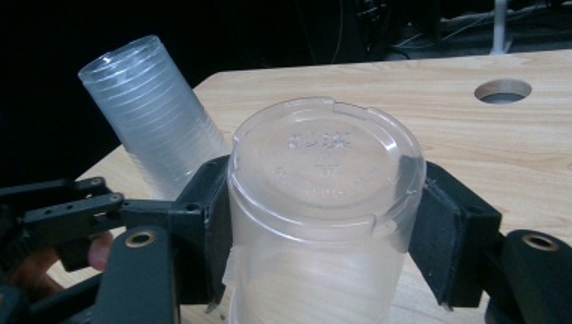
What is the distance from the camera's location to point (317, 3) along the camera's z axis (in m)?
1.466

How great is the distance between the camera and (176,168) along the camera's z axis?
20.3 centimetres

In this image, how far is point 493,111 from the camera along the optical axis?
322 mm

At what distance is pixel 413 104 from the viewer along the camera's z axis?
1.240 ft

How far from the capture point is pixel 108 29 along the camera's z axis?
110.1 centimetres

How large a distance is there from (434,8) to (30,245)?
1.723 m

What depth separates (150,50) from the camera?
183 millimetres

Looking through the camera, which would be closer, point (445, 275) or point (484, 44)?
point (445, 275)

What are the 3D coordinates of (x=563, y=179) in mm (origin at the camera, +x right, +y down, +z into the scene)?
(205, 13, 239)

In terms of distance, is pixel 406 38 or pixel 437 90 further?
pixel 406 38

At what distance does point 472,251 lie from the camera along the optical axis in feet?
0.237

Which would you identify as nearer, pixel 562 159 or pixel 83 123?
pixel 562 159

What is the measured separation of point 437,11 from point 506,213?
155.4 centimetres

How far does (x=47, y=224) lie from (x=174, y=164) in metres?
0.073

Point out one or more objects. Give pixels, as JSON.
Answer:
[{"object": "single clear cup", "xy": [320, 204]}]

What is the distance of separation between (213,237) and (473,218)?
0.057 metres

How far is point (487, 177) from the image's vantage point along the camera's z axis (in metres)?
0.263

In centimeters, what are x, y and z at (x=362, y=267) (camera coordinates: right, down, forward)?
(1.8, 2.5, 7.7)
